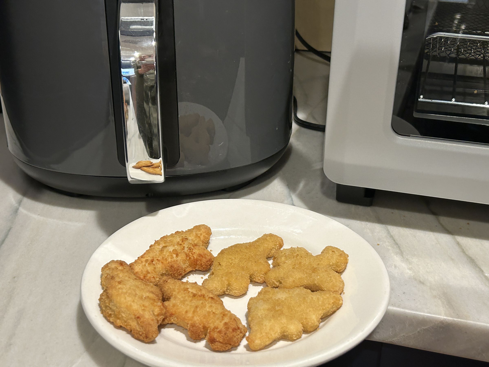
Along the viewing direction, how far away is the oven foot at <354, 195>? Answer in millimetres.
667 millimetres
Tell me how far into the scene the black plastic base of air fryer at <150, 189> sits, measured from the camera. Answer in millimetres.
649 millimetres
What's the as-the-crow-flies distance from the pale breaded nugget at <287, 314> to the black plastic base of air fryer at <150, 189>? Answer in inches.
8 inches
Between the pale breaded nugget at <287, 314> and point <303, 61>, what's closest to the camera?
the pale breaded nugget at <287, 314>
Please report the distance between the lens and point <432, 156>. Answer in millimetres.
609 millimetres
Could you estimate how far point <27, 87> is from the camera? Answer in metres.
0.60 metres
